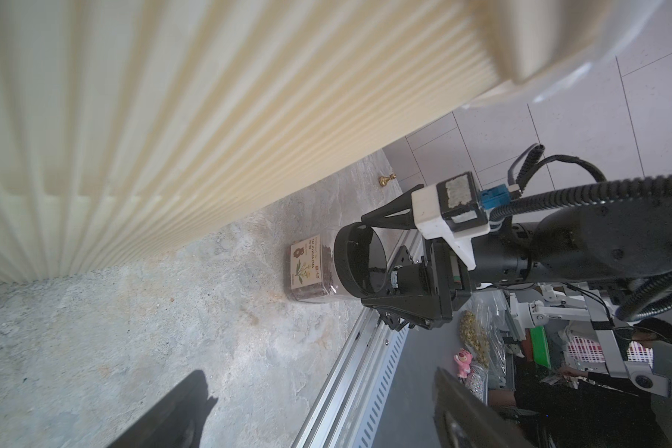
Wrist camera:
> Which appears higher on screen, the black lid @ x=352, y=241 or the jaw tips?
the black lid @ x=352, y=241
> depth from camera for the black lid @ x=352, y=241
303 mm
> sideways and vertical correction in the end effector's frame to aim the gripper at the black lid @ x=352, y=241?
38 mm to the right; 56 mm down
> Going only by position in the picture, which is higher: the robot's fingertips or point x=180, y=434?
the robot's fingertips
